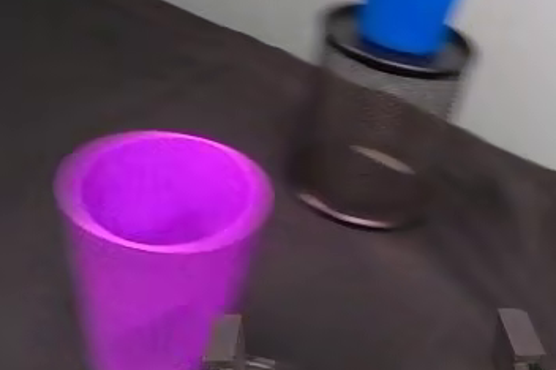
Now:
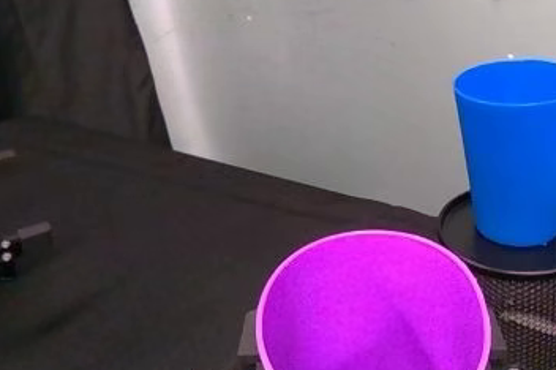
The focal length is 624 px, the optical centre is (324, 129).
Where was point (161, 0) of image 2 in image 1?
out of view
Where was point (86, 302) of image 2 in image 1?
out of view
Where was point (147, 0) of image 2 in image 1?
out of view
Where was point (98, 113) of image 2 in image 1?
out of view
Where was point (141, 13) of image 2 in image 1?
out of view
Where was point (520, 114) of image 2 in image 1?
out of view
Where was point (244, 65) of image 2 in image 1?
out of view
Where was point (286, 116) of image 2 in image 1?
out of view
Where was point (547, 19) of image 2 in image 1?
out of view
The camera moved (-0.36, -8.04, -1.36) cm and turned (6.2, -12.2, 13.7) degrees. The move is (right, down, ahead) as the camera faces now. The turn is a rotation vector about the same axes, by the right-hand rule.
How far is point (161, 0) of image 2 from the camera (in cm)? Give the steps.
Same point in image 1: out of view, so can't triangulate
Depth by eye ≈ 103.1 cm
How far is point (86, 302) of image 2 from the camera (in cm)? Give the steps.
Same point in image 1: out of view, so can't triangulate
Depth by eye ≈ 46.3 cm
